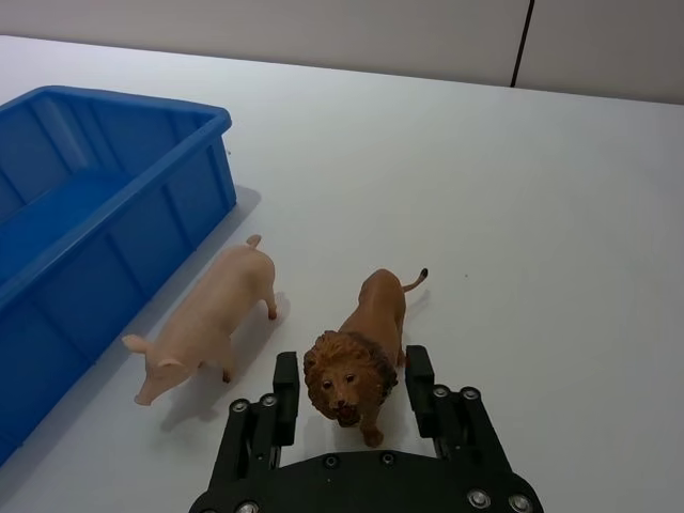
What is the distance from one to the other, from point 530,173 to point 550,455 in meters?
0.227

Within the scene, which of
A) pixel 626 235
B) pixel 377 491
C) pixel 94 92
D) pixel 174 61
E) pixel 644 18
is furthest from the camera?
pixel 174 61

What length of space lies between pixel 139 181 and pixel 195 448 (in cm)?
14.4

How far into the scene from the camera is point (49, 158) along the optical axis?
0.342 m

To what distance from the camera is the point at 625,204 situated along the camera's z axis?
1.007 feet

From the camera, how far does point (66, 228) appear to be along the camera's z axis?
1.037 ft

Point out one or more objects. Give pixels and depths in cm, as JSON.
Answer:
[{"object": "reddish-brown doll", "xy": [361, 340], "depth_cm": 16.3}, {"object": "pale pink pig doll", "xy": [208, 327], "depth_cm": 19.5}, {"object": "white table", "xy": [514, 191], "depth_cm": 32.5}, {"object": "blue box", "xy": [129, 102], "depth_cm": 30.9}]

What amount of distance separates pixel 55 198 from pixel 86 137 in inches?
2.22

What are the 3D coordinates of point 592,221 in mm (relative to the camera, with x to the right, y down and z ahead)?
(179, -25, 296)

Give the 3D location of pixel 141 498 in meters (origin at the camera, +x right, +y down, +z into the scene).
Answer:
(-0.088, 0.107, 0.185)

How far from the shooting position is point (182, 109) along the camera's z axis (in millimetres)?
295

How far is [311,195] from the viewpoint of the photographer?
33.7cm

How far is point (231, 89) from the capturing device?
0.488 m

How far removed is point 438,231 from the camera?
0.977 feet

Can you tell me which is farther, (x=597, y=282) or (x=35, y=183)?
(x=35, y=183)

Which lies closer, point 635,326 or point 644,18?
point 635,326

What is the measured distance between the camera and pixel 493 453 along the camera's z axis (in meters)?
0.123

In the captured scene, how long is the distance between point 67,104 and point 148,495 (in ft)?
0.980
